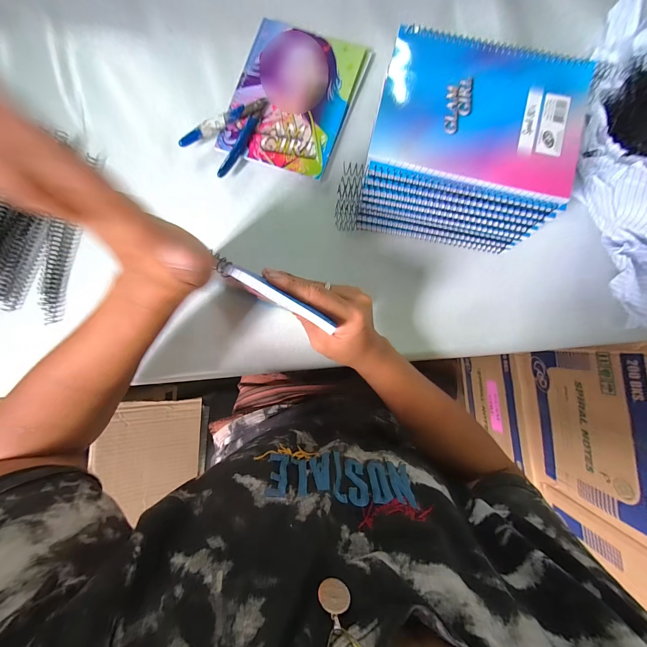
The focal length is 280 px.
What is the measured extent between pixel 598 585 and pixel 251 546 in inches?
8.47

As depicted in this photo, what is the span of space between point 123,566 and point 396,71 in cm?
44.4

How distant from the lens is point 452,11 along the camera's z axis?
1.295 ft

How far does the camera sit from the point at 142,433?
1.682ft

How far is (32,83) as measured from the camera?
392mm

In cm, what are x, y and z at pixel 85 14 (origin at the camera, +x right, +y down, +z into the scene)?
(-33.9, -44.1, 40.5)

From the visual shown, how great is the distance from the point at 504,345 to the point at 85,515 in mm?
434

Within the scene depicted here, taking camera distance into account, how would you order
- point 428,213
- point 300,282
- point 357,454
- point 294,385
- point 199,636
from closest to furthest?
point 199,636
point 300,282
point 357,454
point 428,213
point 294,385

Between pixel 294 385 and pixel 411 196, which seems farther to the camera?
pixel 294 385

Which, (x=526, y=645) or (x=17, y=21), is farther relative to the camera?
(x=17, y=21)

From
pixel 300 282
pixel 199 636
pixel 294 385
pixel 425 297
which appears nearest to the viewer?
pixel 199 636

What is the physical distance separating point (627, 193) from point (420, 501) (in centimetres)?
38.4

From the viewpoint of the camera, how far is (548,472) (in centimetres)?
63.3

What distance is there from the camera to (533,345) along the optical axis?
1.171 feet

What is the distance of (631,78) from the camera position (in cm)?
34.3

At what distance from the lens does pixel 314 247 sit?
0.38m

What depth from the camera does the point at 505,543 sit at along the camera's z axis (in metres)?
0.21

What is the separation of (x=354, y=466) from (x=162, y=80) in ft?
1.77

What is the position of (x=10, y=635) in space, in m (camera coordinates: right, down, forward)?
(-0.135, 0.135, 0.123)

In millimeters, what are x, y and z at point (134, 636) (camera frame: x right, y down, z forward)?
(-91, 150, 137)

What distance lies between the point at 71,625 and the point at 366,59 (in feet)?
1.92

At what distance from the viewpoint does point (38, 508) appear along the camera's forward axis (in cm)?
18.3

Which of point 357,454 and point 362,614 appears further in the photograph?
point 357,454
